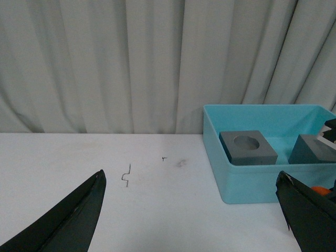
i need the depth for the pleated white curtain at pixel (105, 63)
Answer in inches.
18.6
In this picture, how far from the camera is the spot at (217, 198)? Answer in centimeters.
40.9
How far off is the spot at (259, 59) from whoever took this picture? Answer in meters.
0.471
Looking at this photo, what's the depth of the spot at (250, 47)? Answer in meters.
0.470
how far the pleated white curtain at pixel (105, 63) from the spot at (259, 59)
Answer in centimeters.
34.9
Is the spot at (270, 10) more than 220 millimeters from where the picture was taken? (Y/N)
Y
